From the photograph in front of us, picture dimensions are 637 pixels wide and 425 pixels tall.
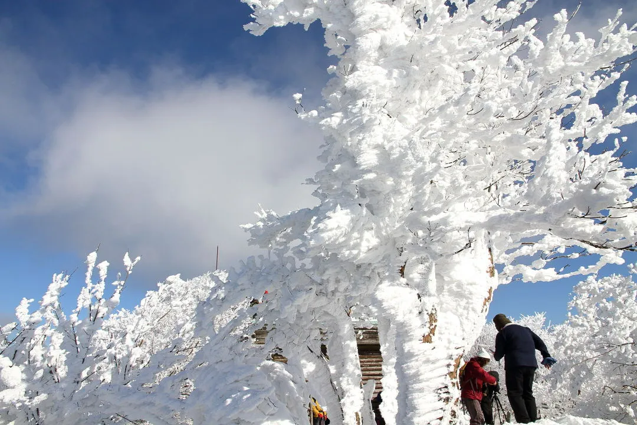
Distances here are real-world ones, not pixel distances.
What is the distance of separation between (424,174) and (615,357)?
605cm

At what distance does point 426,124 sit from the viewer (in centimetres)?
391

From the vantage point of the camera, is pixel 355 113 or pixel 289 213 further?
pixel 289 213

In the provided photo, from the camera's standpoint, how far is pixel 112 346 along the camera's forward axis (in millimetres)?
5000

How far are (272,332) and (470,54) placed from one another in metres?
4.23

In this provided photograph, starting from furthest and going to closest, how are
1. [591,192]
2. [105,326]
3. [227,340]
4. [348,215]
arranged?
1. [105,326]
2. [227,340]
3. [348,215]
4. [591,192]

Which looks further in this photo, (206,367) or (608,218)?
(206,367)

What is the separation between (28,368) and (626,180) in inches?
277

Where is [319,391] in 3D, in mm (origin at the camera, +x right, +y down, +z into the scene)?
(11, 2134, 4414)

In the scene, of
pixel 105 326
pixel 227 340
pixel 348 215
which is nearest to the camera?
pixel 348 215

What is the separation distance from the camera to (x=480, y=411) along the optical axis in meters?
5.36

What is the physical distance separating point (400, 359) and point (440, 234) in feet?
4.18

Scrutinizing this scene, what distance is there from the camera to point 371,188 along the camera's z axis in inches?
157

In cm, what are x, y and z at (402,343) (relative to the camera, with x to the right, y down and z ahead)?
(82, 128, 360)

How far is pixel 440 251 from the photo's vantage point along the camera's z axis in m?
3.94

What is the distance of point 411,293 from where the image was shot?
371cm

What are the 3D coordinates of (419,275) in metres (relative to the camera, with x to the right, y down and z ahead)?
(1.12, 0.70, 4.10)

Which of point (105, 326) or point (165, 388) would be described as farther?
point (105, 326)

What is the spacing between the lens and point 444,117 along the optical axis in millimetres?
3834

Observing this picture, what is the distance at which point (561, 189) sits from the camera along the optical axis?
2.76 meters

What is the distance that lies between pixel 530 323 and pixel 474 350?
27.1ft

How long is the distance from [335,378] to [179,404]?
174 cm

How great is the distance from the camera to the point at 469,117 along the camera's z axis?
3.92 m
